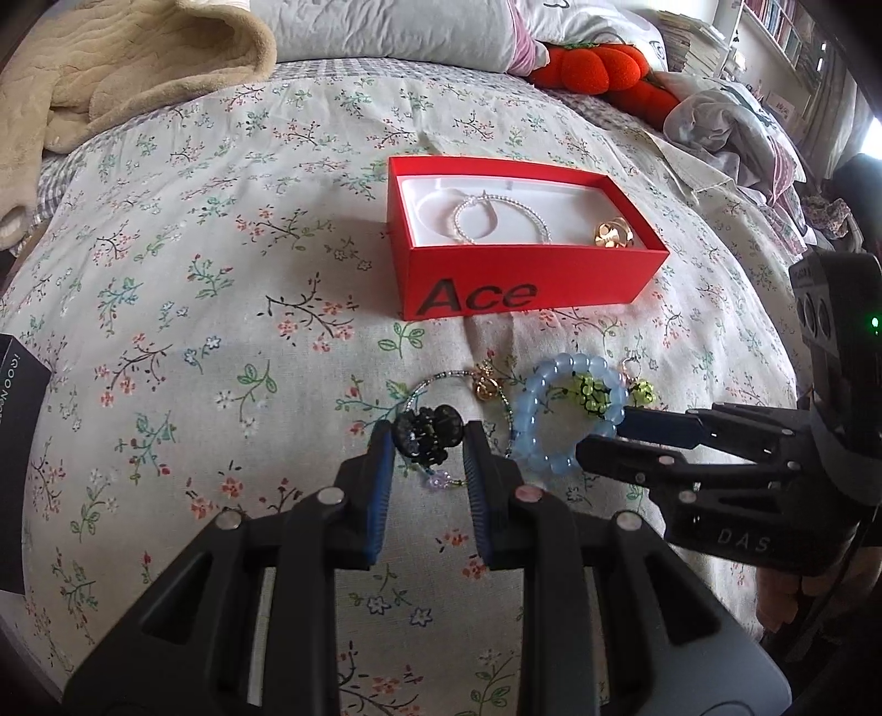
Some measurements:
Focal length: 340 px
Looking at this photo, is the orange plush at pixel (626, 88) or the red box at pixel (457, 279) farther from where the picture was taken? the orange plush
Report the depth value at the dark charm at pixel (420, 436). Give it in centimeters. roughly 11.5 centimeters
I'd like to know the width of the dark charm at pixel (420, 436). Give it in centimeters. roughly 2.0 centimeters
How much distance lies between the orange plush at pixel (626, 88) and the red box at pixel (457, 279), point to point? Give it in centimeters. roughly 86.1 centimeters
